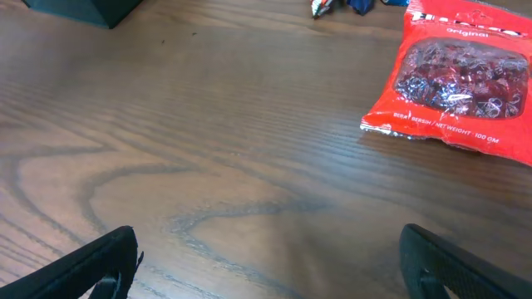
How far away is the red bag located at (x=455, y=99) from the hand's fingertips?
17.0 cm
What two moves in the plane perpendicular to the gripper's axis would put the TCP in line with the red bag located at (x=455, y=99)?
right: 12.9 cm and up: 2.6 cm
